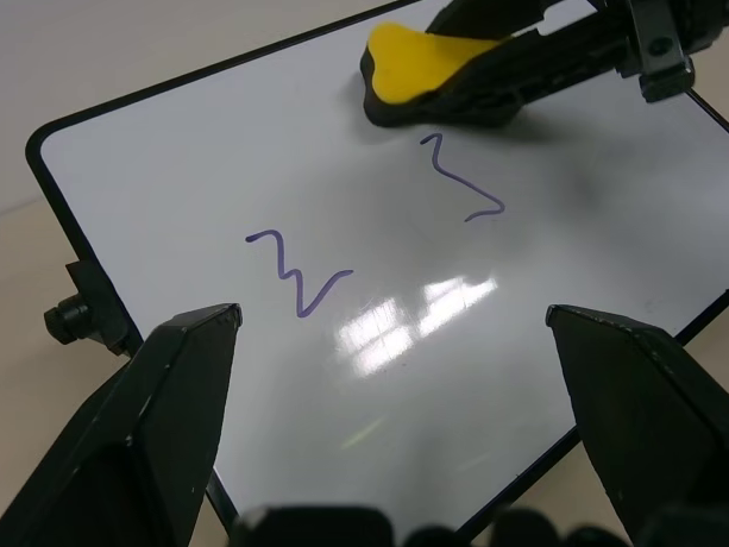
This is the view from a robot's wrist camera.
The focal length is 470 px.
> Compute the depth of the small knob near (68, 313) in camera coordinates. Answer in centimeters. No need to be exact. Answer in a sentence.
The distance between the lens and the small knob near (68, 313) is 13 centimeters.
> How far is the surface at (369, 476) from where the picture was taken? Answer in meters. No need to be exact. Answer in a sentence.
Seen from the camera, the surface at (369, 476) lies at a depth of 0.14 meters.
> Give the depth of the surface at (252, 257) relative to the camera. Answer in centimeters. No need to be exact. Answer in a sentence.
The surface at (252, 257) appears at a camera distance of 16 centimeters.
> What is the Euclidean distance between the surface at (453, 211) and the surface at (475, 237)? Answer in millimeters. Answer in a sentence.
The vector from the surface at (453, 211) to the surface at (475, 237) has a length of 14 millimeters.
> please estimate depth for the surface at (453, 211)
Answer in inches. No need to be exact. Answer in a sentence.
The camera sees the surface at (453, 211) at a depth of 7 inches.
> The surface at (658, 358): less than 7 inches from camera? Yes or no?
Yes.
